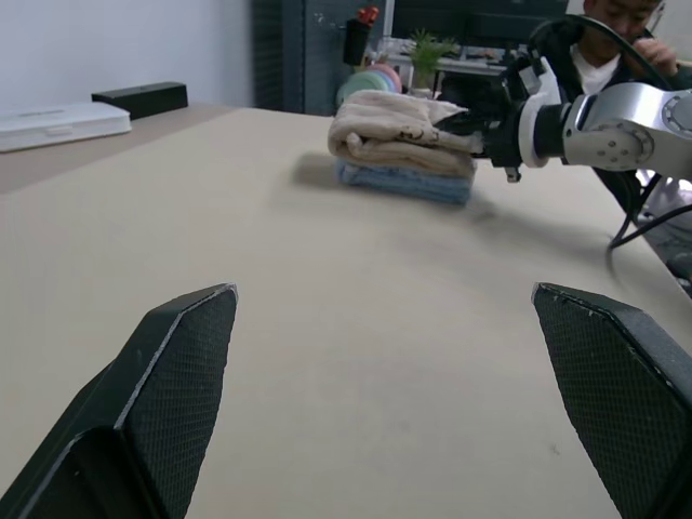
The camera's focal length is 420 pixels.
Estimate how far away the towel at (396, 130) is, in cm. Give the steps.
Physical span ~ 15.1 cm
Endpoints: (332, 123), (481, 141)
Span in the image = sqrt((481 - 332)**2 + (141 - 123)**2) = 150 px
Distance from the camera = focal length * physical span / span in the image = 420 * 15.1 / 150 = 42.3 cm
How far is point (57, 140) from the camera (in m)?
0.525
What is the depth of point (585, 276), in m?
0.320
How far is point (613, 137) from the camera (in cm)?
32.1
